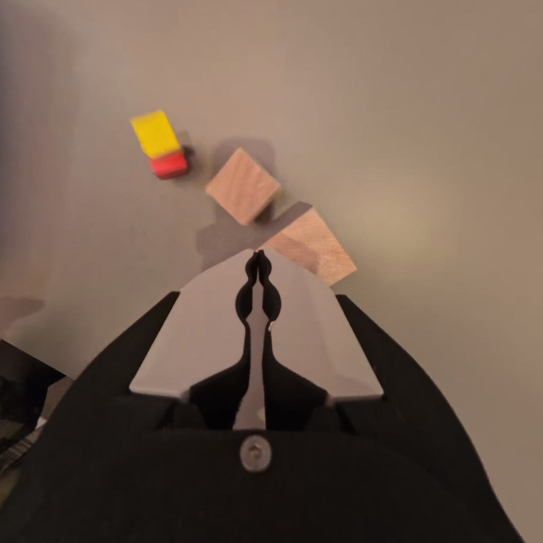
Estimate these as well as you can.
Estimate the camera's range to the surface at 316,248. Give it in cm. 17.9
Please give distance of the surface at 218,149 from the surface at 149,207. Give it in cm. 8.6
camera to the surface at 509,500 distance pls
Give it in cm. 26.4
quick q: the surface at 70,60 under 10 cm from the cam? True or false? false
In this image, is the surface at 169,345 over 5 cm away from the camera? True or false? true
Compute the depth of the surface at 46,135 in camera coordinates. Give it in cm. 24.0
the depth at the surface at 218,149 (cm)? 22.0
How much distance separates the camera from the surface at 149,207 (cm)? 24.4
